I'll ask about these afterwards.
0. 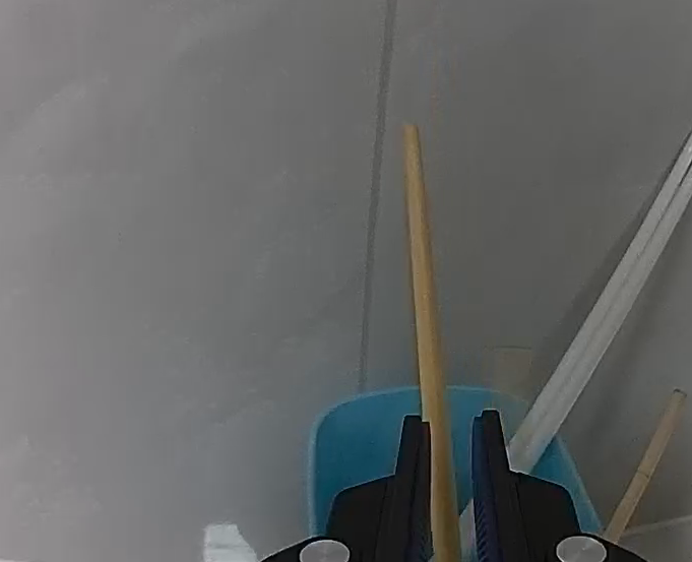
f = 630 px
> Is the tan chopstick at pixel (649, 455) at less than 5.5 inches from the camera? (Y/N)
N.
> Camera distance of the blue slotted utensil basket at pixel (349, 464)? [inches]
7.7 inches.
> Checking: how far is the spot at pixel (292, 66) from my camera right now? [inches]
6.3 inches.
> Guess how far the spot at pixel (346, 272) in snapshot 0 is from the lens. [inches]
7.6 inches.
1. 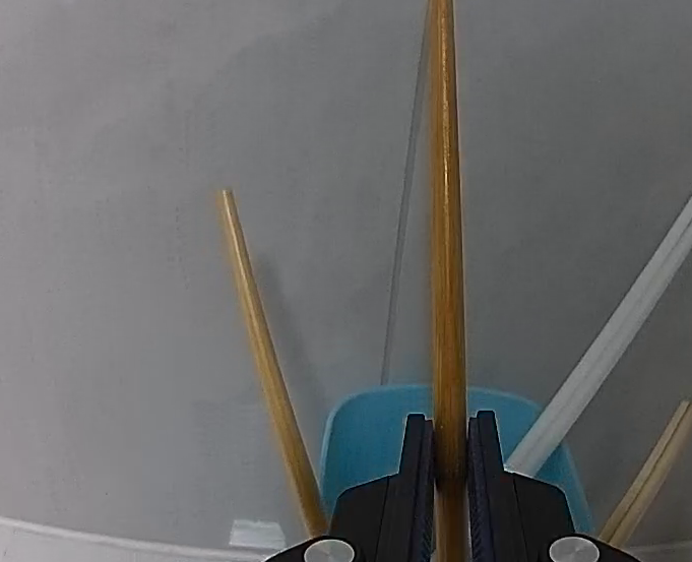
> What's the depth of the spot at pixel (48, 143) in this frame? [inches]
7.0 inches.
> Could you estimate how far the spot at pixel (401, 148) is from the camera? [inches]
7.0 inches.
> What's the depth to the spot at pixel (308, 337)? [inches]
8.3 inches.
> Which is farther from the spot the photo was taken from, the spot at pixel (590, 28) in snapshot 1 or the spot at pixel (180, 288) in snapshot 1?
The spot at pixel (180, 288) in snapshot 1.
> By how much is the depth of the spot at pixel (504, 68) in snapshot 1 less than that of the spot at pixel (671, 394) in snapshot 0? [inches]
2.8 inches.
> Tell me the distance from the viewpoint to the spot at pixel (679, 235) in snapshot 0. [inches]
7.7 inches.
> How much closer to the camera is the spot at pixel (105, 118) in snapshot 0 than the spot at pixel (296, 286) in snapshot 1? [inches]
1.5 inches.
